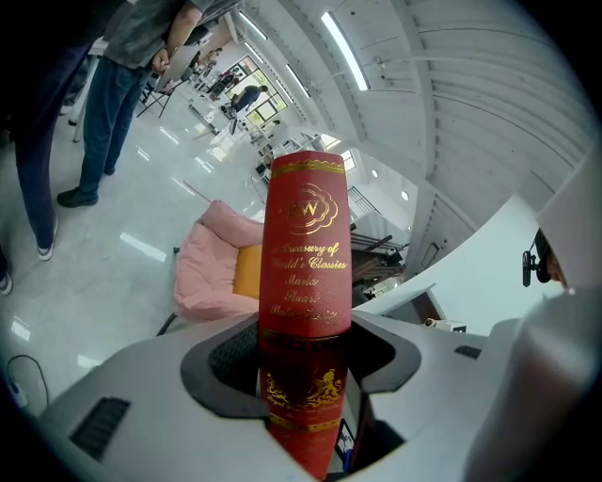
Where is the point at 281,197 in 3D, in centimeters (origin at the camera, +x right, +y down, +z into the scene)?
(-1.4, -3.0, 9.6)

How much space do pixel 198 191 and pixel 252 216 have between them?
103.8 centimetres

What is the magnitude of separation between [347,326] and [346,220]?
7.2cm

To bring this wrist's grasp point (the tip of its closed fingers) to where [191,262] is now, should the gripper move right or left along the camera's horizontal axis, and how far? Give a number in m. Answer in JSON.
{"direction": "left", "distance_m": 0.523}

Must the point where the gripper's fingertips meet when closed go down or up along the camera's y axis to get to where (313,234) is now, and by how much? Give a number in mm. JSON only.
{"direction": "up", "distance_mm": 57}

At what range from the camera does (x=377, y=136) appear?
95.28 inches

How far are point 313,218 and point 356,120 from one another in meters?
3.782

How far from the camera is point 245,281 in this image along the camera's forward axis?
741 mm

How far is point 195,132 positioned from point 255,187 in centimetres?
156.6

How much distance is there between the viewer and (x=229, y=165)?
2.234 m

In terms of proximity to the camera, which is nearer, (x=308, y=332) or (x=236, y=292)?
(x=308, y=332)

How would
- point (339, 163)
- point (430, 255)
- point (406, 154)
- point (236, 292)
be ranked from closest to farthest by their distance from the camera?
point (339, 163), point (236, 292), point (406, 154), point (430, 255)

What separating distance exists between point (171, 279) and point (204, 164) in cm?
162.3

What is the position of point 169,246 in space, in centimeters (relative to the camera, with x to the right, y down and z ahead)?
(-99.4, 4.3, 84.3)

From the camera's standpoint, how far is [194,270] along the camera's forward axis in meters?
0.557

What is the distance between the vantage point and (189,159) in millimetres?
1331

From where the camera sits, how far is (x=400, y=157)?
2150mm

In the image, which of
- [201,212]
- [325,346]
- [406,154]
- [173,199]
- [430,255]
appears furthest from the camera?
[430,255]

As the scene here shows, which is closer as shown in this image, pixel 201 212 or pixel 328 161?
pixel 328 161

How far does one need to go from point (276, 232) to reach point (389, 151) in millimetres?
3432

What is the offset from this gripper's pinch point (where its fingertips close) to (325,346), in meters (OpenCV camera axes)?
(0.008, 0.015, -0.032)

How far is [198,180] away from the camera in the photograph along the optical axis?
1.408m

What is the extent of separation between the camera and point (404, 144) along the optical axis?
1.821m

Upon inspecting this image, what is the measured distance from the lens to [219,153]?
6.672 feet

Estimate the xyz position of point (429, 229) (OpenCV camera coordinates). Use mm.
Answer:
(2354, -209, 2071)

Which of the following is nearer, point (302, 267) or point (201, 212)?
point (302, 267)

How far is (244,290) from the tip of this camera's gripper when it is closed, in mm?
703
